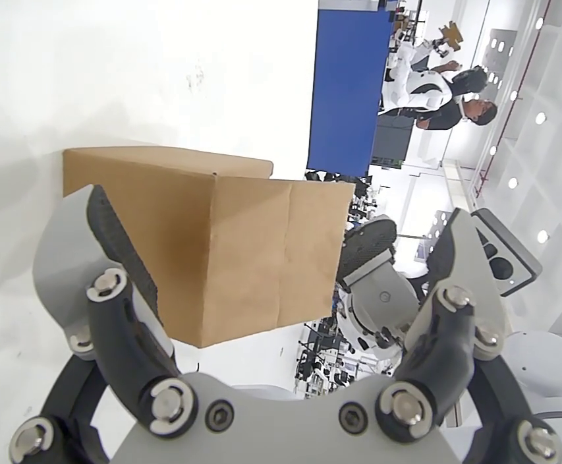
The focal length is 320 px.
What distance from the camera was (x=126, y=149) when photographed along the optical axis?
0.169 m

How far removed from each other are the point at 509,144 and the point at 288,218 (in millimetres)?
8082

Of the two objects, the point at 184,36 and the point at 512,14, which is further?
the point at 512,14

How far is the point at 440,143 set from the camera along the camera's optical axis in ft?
22.286

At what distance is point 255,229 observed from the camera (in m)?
0.146

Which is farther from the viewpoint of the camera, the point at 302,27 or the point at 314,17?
the point at 314,17

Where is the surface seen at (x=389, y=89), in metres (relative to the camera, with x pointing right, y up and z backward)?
(0.778, 1.015, -2.137)

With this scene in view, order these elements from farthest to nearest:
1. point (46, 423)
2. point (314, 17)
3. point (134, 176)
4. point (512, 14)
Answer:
1. point (512, 14)
2. point (314, 17)
3. point (134, 176)
4. point (46, 423)

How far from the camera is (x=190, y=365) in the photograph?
335 millimetres

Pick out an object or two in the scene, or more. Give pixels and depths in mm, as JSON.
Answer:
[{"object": "carton", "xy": [242, 250], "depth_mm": 144}]

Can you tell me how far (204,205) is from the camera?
125mm

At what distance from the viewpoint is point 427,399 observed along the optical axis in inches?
2.55

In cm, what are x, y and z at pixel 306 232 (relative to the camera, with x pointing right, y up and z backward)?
(1.4, 0.0, -17.0)

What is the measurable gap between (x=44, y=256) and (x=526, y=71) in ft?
27.626

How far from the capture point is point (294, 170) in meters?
0.581

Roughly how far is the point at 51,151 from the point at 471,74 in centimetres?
268.6

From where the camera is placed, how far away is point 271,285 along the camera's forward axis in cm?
16.4

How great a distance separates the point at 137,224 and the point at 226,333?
6.4 centimetres
